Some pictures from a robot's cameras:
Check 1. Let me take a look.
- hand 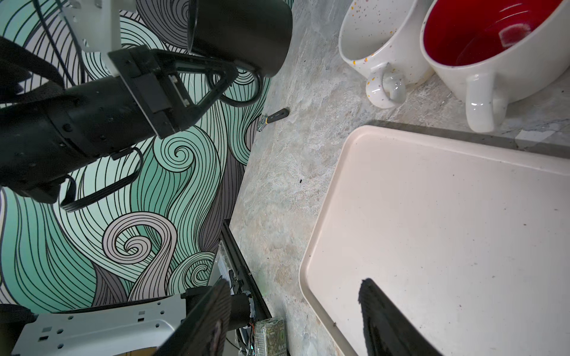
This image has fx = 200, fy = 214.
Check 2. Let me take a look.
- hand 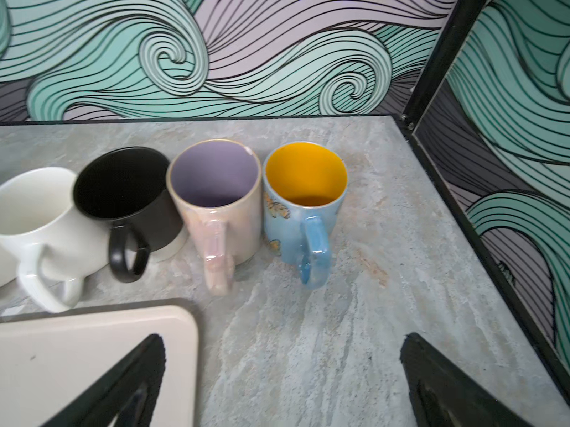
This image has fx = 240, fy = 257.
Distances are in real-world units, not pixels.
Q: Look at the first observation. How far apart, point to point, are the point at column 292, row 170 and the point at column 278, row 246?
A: 155 millimetres
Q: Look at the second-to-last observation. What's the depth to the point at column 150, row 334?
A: 315 millimetres
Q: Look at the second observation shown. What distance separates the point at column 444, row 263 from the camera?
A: 319 millimetres
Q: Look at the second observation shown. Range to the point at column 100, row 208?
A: 244 millimetres
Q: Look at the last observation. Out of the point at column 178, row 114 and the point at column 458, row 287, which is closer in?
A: the point at column 458, row 287
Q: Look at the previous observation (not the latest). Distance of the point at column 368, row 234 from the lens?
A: 264 millimetres
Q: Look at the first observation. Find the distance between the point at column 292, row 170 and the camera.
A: 432 millimetres
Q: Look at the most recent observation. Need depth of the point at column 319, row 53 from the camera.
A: 430 millimetres
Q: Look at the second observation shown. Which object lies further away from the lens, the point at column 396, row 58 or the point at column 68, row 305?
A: the point at column 396, row 58
